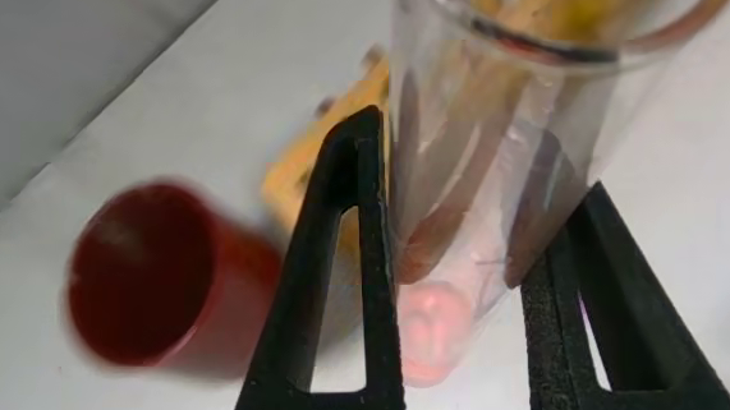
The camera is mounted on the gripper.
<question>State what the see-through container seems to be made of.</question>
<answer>It seems to be made of clear plastic or glass.</answer>
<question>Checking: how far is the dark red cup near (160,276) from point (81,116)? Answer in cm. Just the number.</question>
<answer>16.9</answer>
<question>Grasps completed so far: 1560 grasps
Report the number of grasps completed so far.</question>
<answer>1560 grasps have been completed so far.</answer>
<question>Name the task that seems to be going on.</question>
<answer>Gripping or moving a cup</answer>
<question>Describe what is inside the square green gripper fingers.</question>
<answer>The gripper fingers are black, not green; they hold a clear cup.</answer>
